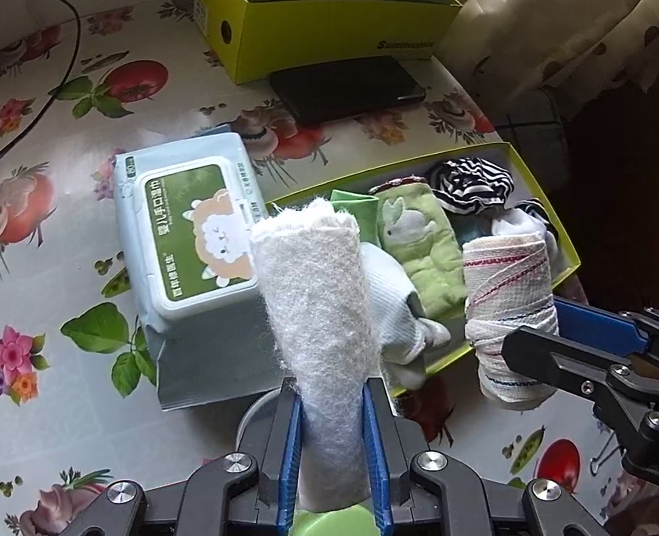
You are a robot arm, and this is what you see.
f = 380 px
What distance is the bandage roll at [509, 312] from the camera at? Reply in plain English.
The bandage roll at [509, 312] appears at a camera distance of 13.9 centimetres.

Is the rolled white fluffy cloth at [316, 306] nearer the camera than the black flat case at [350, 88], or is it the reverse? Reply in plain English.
Of the two, the rolled white fluffy cloth at [316, 306] and the black flat case at [350, 88], the one nearest the camera is the rolled white fluffy cloth.

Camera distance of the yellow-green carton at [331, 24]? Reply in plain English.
The range from the camera to the yellow-green carton at [331, 24] is 31.2 centimetres.

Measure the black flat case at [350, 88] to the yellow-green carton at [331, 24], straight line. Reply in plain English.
The distance separating the black flat case at [350, 88] and the yellow-green carton at [331, 24] is roughly 7.2 centimetres.

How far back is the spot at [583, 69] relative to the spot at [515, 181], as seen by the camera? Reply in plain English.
From the viewpoint, the spot at [583, 69] is farther than the spot at [515, 181] by approximately 26.6 centimetres.

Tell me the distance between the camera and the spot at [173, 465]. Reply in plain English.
The camera sees the spot at [173, 465] at a depth of 20.5 centimetres.

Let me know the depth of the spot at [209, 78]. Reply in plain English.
The camera is separated from the spot at [209, 78] by 32.8 centimetres.

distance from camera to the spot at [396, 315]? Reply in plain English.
The estimated depth of the spot at [396, 315] from the camera is 21.1 centimetres.

